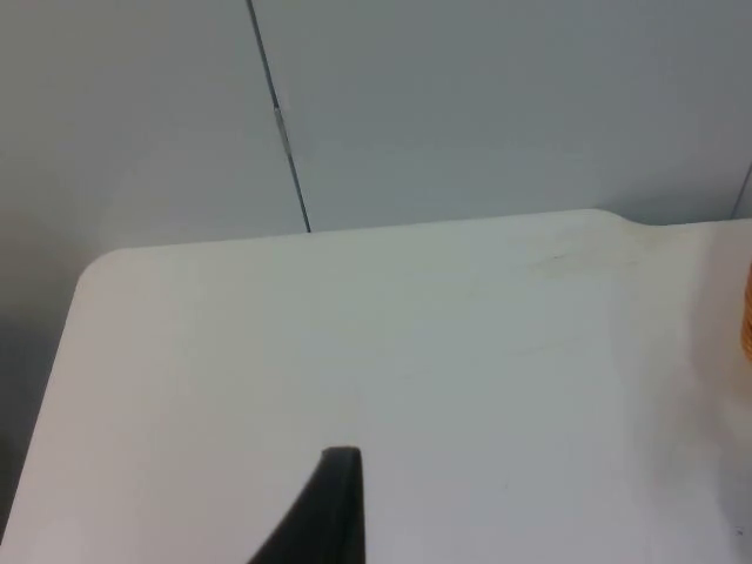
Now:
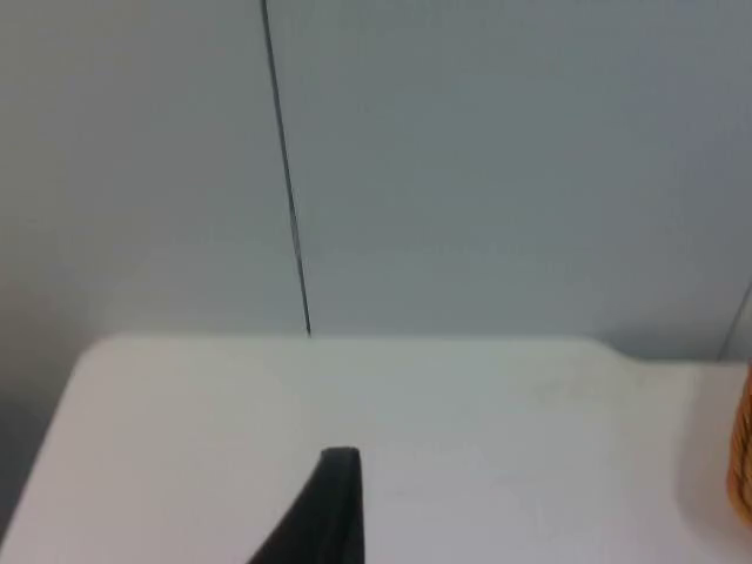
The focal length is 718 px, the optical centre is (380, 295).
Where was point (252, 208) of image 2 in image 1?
[231, 101]
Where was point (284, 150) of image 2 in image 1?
[257, 32]
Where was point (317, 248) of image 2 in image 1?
[305, 138]
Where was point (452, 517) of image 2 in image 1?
[466, 395]
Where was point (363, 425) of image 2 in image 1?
[371, 316]
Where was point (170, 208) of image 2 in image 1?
[146, 109]
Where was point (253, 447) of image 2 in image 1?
[263, 346]
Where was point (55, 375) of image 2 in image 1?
[60, 295]
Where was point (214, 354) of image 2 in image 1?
[214, 259]
